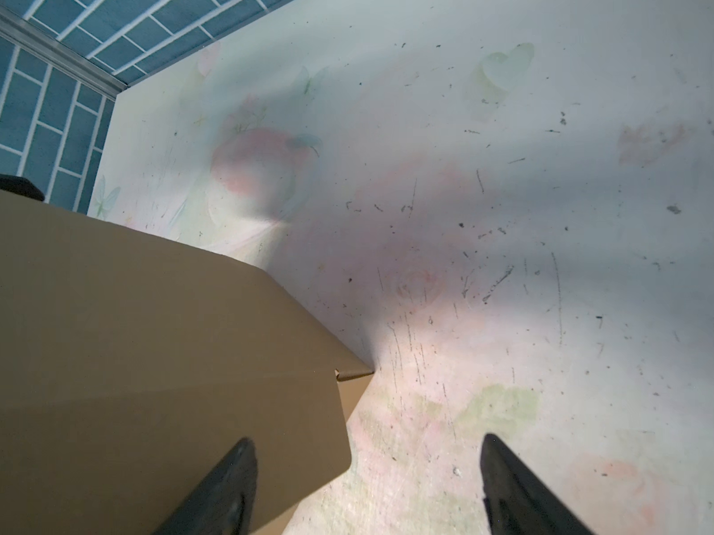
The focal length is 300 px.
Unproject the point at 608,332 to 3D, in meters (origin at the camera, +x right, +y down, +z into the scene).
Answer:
(0.137, 0.033, 0.160)

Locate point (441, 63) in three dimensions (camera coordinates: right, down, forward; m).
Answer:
(0.069, -0.155, 0.250)

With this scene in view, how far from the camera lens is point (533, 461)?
0.538 feet

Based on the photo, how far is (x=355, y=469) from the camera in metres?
0.21

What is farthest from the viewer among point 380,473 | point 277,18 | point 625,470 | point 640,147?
point 277,18

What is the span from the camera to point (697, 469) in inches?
5.22

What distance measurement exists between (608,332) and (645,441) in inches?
2.00

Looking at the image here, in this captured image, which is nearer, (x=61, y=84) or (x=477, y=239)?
(x=477, y=239)

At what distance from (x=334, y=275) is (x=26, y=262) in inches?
7.01

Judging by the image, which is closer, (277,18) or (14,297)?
(14,297)

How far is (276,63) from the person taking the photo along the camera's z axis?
36.8 cm

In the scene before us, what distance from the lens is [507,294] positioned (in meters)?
0.19

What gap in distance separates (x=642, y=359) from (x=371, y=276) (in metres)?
0.17

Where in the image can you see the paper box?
[113, 347]

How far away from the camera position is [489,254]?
199mm

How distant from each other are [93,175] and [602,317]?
85.7 centimetres

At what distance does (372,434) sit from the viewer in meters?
0.21

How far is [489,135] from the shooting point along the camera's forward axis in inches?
8.52
